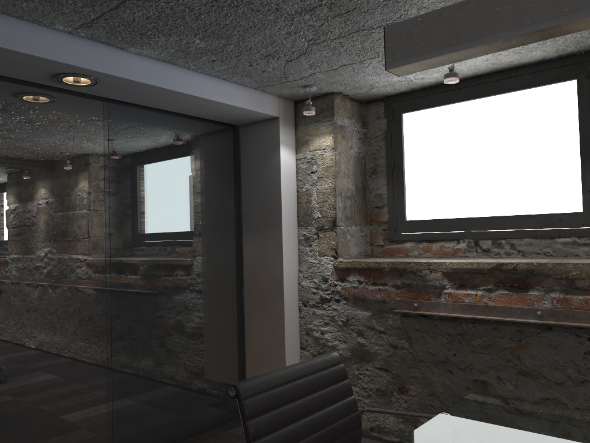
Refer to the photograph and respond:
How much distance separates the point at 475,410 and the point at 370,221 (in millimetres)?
2125

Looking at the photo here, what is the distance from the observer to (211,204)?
3374mm

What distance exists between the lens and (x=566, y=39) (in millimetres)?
2509

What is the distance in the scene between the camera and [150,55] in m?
2.56

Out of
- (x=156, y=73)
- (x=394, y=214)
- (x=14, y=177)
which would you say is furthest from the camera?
(x=394, y=214)

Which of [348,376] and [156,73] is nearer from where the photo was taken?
[156,73]

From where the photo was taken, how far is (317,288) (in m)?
3.33

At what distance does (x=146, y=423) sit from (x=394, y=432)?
143 centimetres

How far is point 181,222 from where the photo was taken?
3179mm

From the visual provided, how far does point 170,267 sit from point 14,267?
0.89 metres

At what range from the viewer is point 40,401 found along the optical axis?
251 centimetres

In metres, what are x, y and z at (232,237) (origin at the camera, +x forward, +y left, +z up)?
(3.50, 0.43, -0.11)

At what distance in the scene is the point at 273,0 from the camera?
6.59 ft

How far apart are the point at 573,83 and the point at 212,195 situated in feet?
7.26

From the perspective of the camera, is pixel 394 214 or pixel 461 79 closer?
pixel 461 79

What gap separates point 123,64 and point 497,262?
210cm

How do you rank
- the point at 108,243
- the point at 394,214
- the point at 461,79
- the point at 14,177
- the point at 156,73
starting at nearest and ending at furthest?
the point at 14,177
the point at 156,73
the point at 108,243
the point at 461,79
the point at 394,214

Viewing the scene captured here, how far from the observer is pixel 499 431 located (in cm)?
129

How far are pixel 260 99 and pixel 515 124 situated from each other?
152 centimetres

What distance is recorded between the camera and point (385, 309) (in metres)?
3.00

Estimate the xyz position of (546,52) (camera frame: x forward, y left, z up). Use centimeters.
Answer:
(267, -132, 88)

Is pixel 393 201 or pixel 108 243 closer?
pixel 108 243

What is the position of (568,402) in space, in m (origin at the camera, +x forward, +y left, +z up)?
(2.38, -1.28, -0.84)
